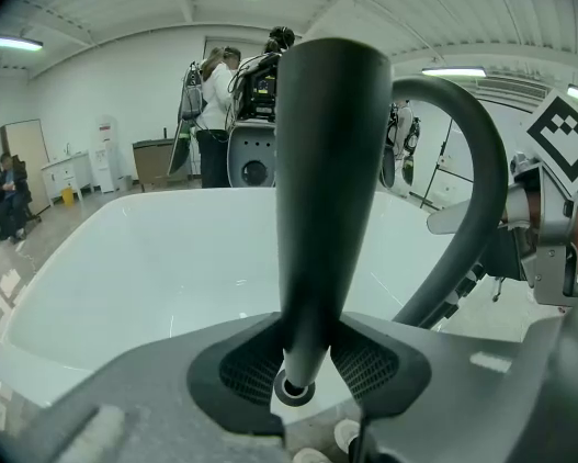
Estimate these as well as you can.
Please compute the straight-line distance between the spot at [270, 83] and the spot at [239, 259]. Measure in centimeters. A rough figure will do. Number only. 94
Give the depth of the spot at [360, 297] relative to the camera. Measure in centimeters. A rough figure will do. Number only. 76
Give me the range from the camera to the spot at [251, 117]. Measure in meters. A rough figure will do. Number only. 0.85
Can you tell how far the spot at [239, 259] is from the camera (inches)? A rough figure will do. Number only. 29
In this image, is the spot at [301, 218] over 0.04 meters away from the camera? yes
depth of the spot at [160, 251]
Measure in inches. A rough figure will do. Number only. 24
